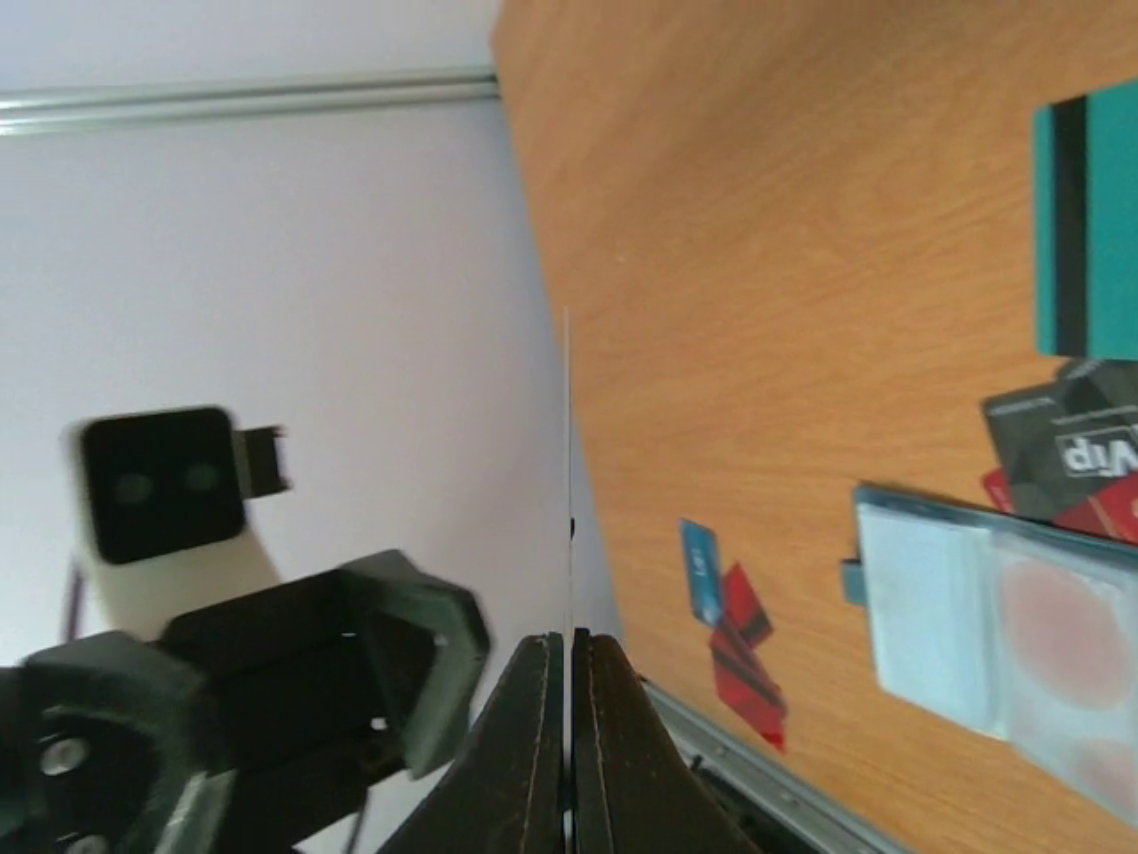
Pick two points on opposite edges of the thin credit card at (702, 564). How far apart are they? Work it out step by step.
Physical span ≈ 8.7 cm
Edges: (697, 523), (710, 628)
Span in pixels = √((710 − 697)² + (628 − 523)²) = 106 px
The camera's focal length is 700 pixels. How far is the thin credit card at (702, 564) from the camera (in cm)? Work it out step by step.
Depth = focal length × physical span / span in pixels = 700 × 8.7 / 106 = 57.5 cm
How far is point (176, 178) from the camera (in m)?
0.719
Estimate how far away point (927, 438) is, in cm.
30.9
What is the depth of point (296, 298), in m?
0.747
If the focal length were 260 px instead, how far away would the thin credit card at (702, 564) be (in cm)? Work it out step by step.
Depth = focal length × physical span / span in pixels = 260 × 8.7 / 106 = 21.3 cm
